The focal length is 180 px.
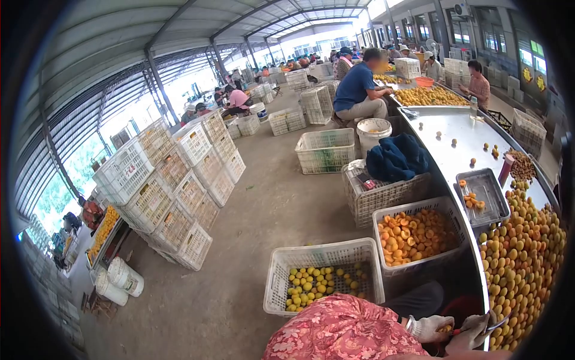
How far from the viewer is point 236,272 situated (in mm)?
1135

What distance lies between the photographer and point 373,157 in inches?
39.81

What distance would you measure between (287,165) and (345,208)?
86.7 cm

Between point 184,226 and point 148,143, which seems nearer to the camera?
point 148,143

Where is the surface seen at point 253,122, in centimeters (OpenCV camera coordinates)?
(-68.6, -94.7, 290.9)

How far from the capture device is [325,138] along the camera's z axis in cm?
179.6

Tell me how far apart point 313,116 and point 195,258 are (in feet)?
7.264

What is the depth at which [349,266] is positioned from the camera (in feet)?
3.157

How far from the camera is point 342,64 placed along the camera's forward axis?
239.1cm

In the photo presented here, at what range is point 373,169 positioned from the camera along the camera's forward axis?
3.200ft

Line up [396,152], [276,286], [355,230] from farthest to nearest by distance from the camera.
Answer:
1. [355,230]
2. [396,152]
3. [276,286]

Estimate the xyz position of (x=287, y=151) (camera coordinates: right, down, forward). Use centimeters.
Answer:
(-7.8, -32.2, 209.7)

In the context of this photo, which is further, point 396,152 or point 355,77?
point 355,77

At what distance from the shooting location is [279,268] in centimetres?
90.6

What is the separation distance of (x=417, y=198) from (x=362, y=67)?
1277 mm

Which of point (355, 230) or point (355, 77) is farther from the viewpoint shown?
point (355, 77)

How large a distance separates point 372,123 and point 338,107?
0.382 m

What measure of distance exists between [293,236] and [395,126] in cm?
148.9

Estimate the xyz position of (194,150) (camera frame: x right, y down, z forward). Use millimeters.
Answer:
(-878, -251, 1417)

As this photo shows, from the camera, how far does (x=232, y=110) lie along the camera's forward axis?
10.808ft

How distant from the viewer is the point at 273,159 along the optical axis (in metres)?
2.105

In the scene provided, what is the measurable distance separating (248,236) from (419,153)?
1325mm

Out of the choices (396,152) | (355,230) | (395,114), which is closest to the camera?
(396,152)
